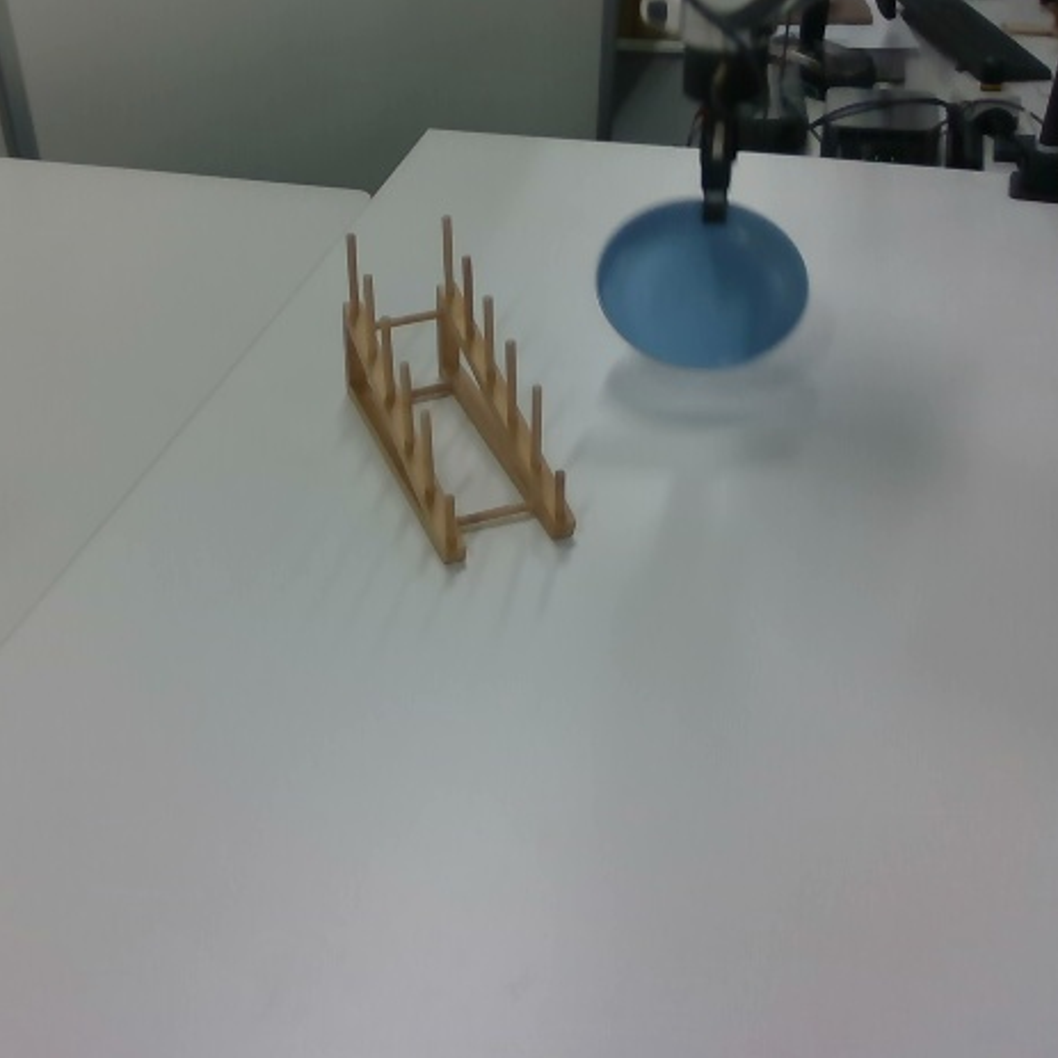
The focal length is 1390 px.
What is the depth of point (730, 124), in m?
1.283
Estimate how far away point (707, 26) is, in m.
1.232
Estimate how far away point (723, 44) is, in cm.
123.6
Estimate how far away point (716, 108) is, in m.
1.279
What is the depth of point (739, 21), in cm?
111.1
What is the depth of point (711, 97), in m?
1.274
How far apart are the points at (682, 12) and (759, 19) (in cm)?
16.3
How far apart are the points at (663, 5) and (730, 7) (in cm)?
19.1
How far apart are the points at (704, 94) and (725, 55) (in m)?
0.046
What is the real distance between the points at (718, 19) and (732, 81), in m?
0.149
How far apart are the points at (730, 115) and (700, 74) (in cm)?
4.7
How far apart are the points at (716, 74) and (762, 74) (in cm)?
4.6
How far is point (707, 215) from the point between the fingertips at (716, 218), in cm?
1.4
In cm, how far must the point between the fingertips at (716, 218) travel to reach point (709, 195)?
3.7
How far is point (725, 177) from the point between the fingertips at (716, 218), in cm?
8.1
